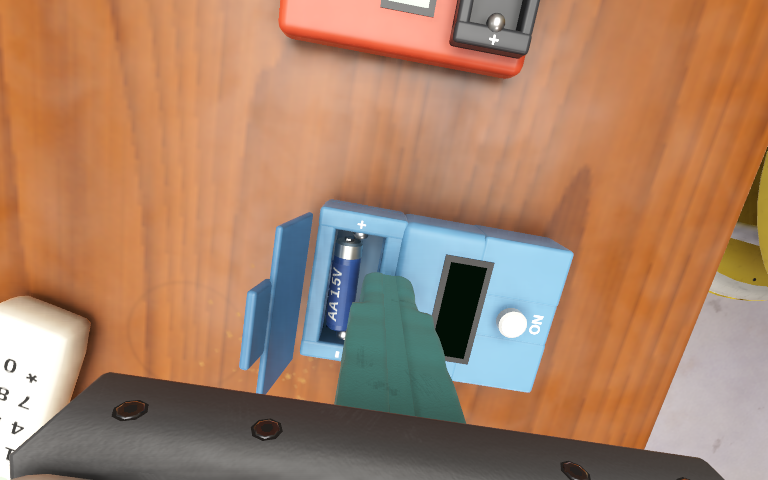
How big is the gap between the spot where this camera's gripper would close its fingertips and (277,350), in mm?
51

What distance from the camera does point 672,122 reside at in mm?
210

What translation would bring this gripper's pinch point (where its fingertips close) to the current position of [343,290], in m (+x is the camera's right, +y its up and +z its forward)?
(-0.020, 0.001, 0.020)

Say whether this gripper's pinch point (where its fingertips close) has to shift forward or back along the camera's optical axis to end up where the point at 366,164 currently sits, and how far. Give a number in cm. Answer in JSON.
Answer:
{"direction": "forward", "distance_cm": 2.9}

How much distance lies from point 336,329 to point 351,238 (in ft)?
0.16

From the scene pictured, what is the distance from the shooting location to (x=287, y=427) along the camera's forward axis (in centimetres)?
6.4

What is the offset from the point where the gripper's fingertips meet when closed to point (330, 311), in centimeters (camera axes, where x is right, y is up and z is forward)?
(-2.8, -1.0, 2.4)

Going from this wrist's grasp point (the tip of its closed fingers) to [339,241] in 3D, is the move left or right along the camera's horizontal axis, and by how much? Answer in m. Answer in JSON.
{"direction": "left", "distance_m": 0.022}

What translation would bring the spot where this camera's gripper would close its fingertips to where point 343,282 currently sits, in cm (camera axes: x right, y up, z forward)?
(-2.0, 0.6, 1.9)

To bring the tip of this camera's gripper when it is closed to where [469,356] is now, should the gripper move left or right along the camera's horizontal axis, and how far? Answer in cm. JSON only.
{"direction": "right", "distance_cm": 4.4}

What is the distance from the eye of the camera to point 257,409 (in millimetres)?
67

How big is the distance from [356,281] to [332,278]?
0.040 ft

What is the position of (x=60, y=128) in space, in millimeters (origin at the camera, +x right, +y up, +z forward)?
(-166, 57, 206)

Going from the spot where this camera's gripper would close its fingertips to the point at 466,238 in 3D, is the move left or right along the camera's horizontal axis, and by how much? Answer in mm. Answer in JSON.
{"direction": "right", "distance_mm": 40}

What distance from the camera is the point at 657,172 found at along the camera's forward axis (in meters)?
0.22

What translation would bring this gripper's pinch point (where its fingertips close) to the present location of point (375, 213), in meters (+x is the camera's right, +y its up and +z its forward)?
(-0.004, 0.040, 0.014)

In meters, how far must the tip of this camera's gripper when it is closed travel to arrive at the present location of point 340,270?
0.03

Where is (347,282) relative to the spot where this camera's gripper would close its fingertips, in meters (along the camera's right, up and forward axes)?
(-0.018, 0.006, 0.019)

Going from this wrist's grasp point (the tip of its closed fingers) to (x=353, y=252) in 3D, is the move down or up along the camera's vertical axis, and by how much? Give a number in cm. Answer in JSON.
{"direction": "up", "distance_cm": 2.1}

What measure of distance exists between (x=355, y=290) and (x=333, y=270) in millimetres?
16
